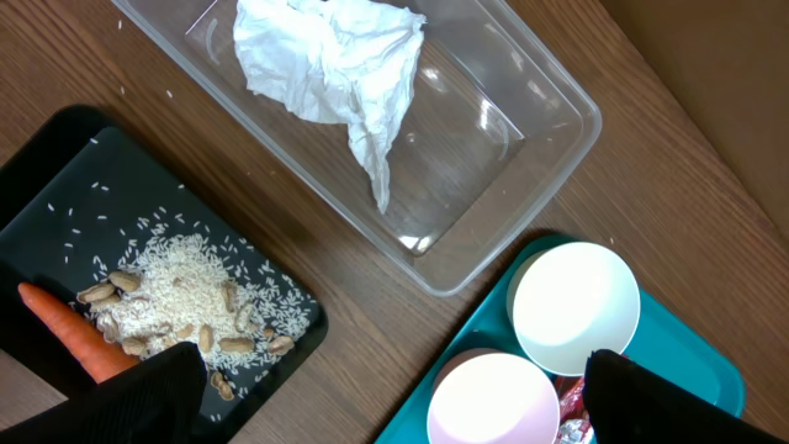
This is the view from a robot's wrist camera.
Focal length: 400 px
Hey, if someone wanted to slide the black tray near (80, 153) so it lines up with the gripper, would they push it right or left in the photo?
right
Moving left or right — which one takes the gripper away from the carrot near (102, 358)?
right
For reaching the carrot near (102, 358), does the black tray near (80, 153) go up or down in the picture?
down
